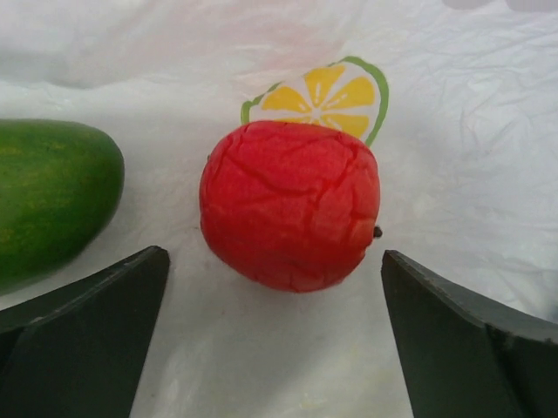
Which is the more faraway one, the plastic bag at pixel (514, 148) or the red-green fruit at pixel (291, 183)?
the plastic bag

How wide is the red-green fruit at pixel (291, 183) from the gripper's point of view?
about 2.4 inches

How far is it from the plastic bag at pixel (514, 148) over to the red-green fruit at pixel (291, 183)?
about 6.9 inches

